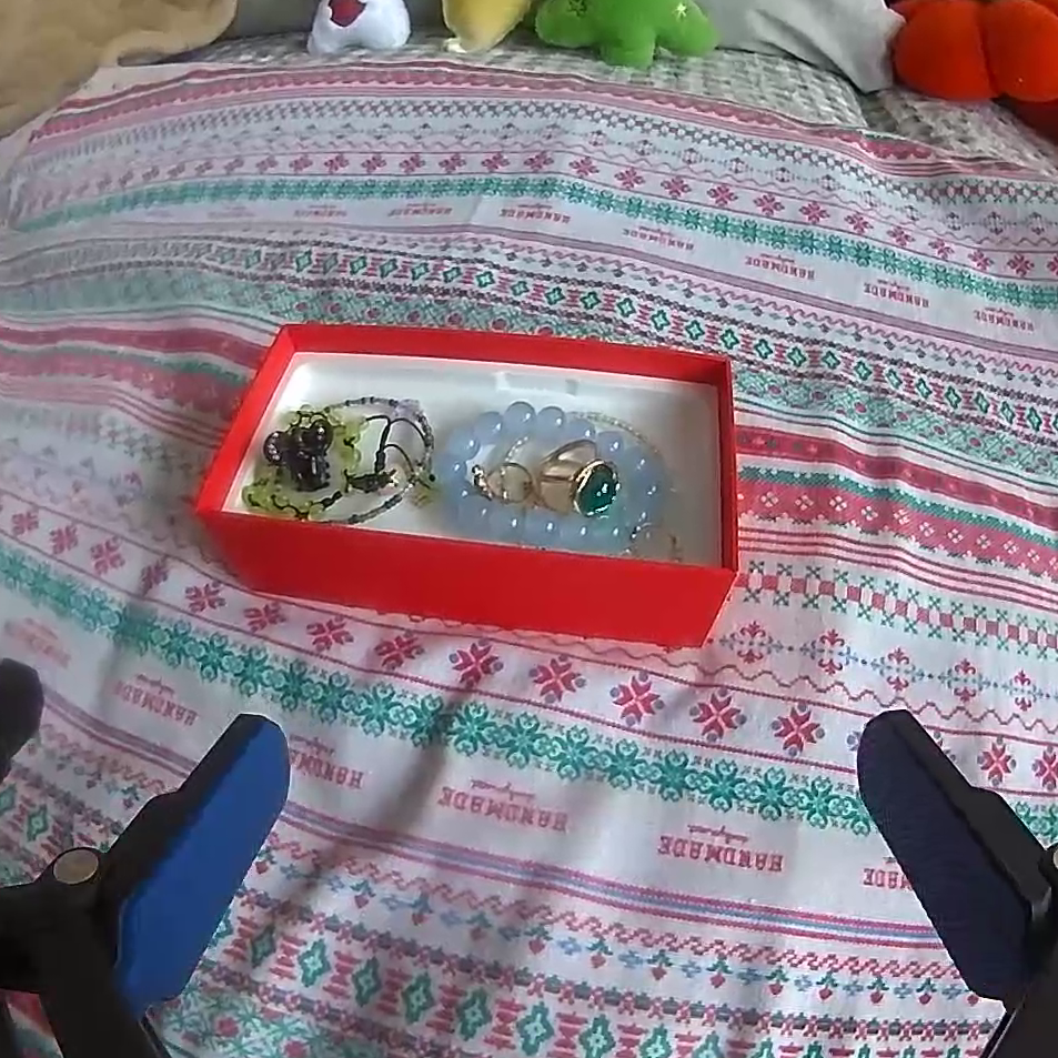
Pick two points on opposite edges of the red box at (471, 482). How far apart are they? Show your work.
Real span ≈ 10.8 cm
Opposite edges: (457, 621), (487, 333)
Span in the image = sqrt((487 - 457)^2 + (621 - 333)^2) = 290 px
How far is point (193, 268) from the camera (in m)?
0.327
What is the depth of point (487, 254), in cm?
34.1
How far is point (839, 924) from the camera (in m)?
0.181
